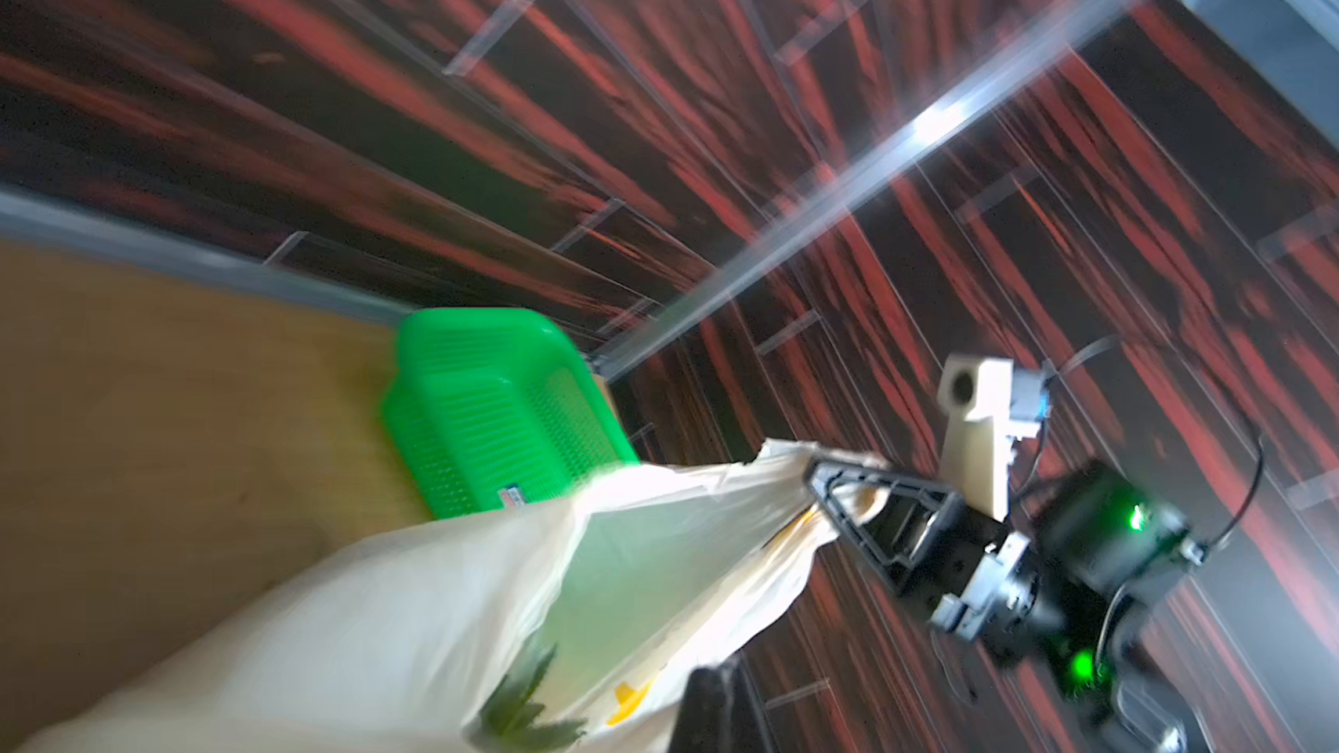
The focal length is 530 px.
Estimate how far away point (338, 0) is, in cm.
34.4
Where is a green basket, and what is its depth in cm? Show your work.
Pixel: (502, 426)
Opposite edges: (399, 451), (582, 359)
Span in the image = √((582 − 399)² + (451 − 359)²) = 205 px
Physical span ≈ 24.1 cm
Depth = focal length × physical span / span in the image = 530 × 24.1 / 205 = 62.3 cm
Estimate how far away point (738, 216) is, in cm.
76.1
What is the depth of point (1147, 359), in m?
0.62
